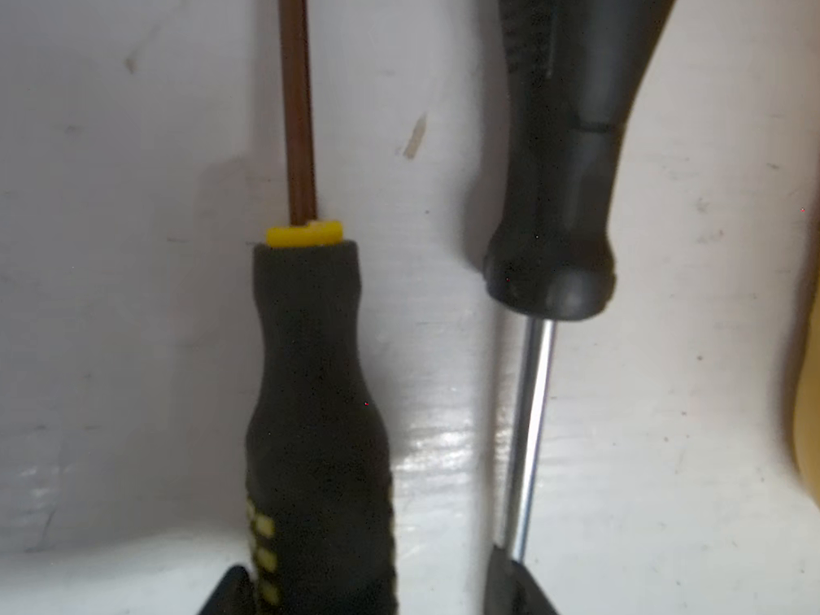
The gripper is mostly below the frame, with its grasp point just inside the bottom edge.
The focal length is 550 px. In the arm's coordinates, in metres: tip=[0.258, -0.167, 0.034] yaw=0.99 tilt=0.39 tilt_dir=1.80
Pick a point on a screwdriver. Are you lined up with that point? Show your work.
Screwdriver: pixel (318, 454)
Where the gripper would land: (372, 586)
Error right in the image: about -0.009 m
Error up in the image: about 0.025 m
Image right, in the arm's axes = (cos(yaw), sin(yaw)) = (cos(0.99), sin(0.99)) = (0.549, 0.836)
Image up, in the arm's axes = (-sin(yaw), cos(yaw)) = (-0.836, 0.549)
Move = error right * image right + error up * image up = -0.009 * (0.549, 0.836) + 0.025 * (-0.836, 0.549) = (-0.026, 0.006) m
Target = tip + move = (0.258, -0.167) + (-0.026, 0.006) = (0.232, -0.161) m
Distance to move = sqrt((-0.026)^2 + 0.006^2) = 0.027 m
Lined up (within 0.02 m)? 0.027 >= 0.02, so no
